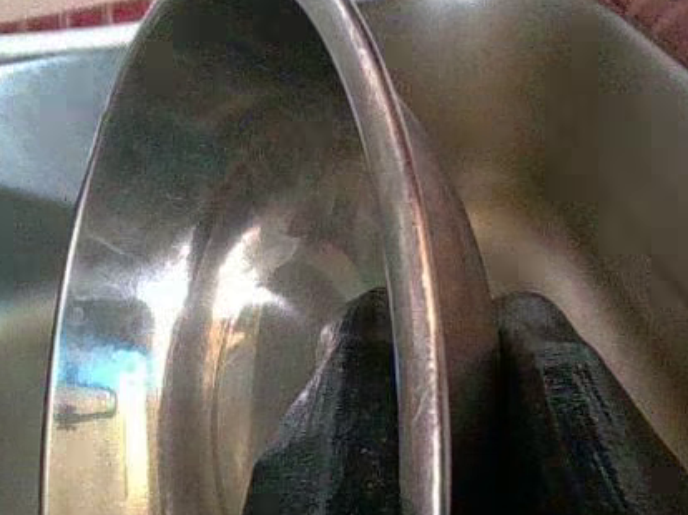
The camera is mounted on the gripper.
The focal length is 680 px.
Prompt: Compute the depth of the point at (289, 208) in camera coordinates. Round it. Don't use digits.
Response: Seventeen centimetres.

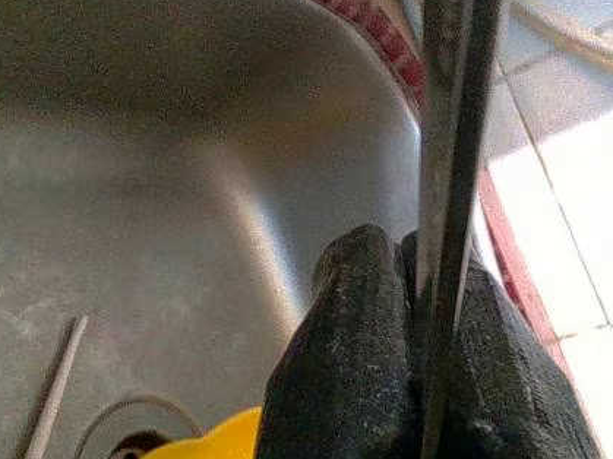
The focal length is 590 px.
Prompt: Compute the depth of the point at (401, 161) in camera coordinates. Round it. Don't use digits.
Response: Thirty-six centimetres.

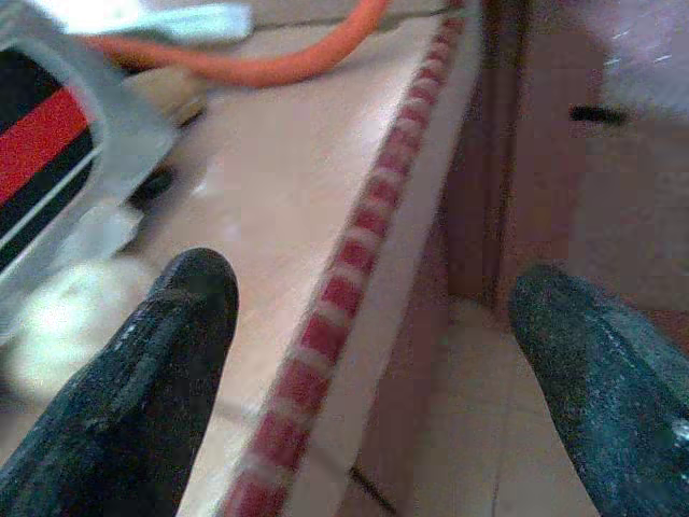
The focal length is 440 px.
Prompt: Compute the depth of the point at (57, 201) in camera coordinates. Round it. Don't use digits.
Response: Eighteen centimetres.

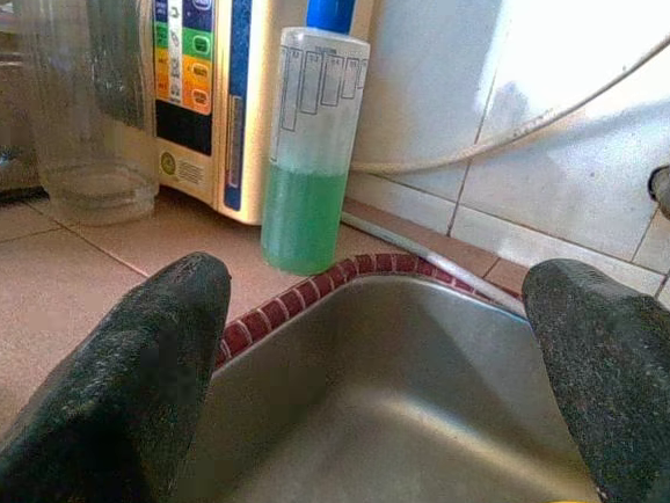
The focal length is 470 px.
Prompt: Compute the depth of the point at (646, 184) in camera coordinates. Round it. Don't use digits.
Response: Thirty-seven centimetres.

